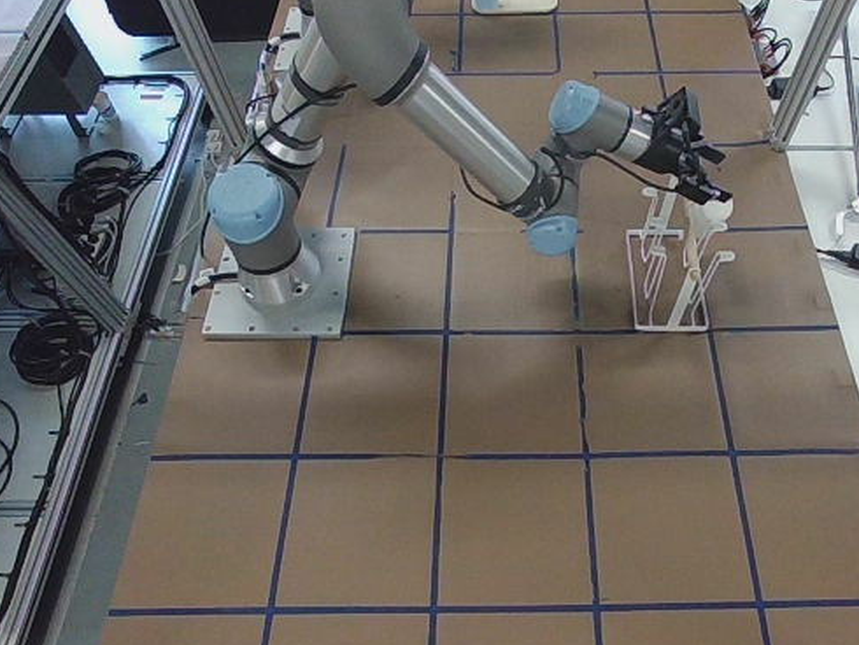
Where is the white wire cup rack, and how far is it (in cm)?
(667, 293), 121.2 cm
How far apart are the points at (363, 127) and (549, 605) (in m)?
1.089
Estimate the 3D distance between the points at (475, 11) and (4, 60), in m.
1.135
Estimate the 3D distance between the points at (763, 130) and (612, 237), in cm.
45.9
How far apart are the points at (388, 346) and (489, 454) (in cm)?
28.1
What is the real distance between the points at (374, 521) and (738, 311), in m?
0.745
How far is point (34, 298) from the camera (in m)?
2.001
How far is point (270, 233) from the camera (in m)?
1.056
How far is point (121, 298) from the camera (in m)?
2.012
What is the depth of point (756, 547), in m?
0.982
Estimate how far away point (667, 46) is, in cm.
158.3
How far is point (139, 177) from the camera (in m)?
2.284
